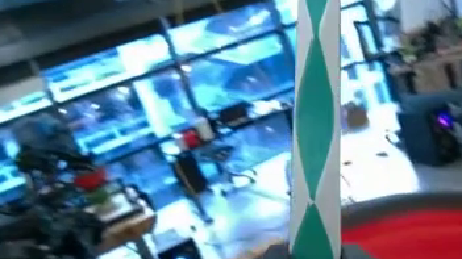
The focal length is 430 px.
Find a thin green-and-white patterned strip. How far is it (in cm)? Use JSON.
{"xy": [316, 158], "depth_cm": 10.3}
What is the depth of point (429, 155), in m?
3.530
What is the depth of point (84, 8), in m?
4.022
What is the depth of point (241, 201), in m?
4.363
